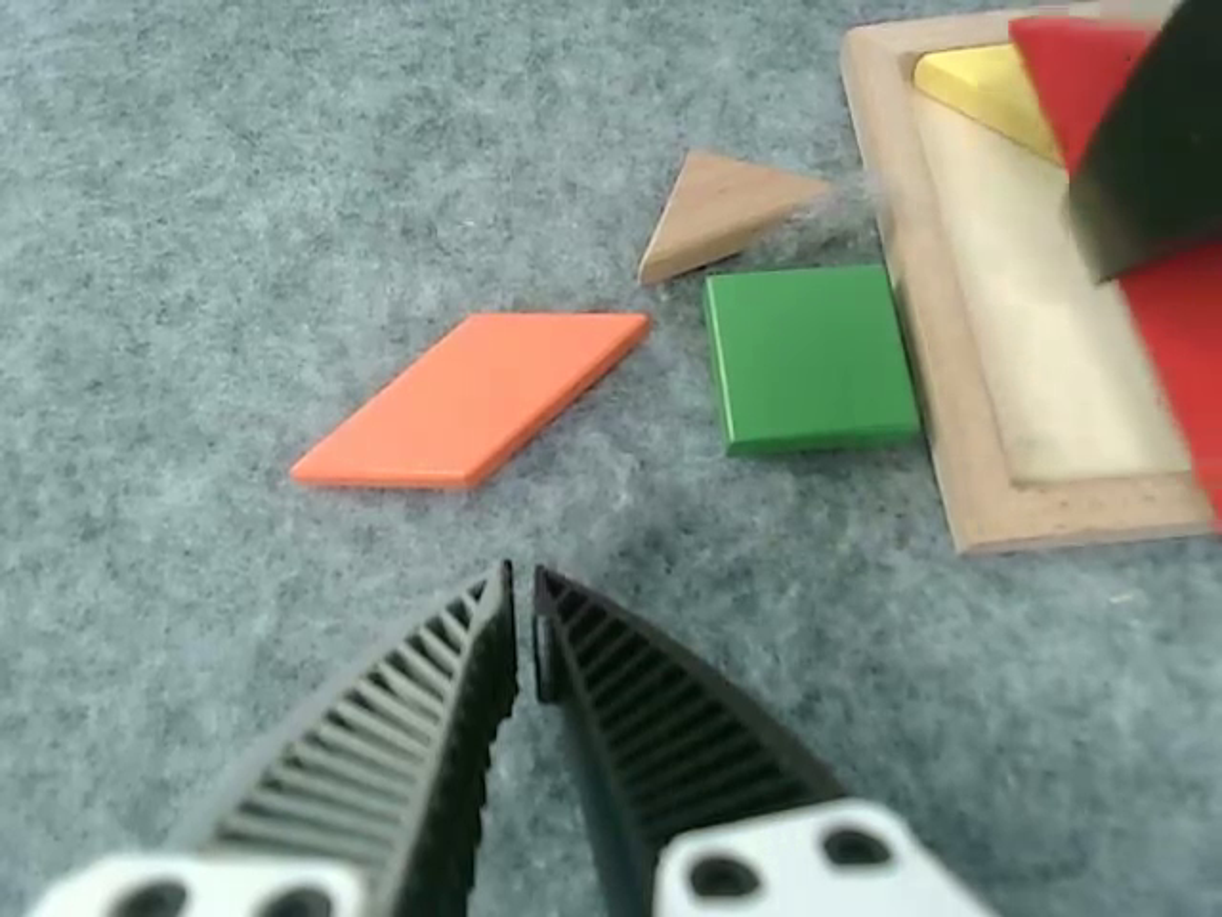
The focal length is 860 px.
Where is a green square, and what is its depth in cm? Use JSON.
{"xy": [808, 358], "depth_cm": 15.4}
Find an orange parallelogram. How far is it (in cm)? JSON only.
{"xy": [478, 398], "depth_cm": 15.8}
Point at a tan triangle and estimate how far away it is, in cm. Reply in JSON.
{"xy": [722, 209], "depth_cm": 17.3}
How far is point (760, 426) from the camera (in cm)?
15.2
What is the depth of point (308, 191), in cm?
18.2
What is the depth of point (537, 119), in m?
0.189
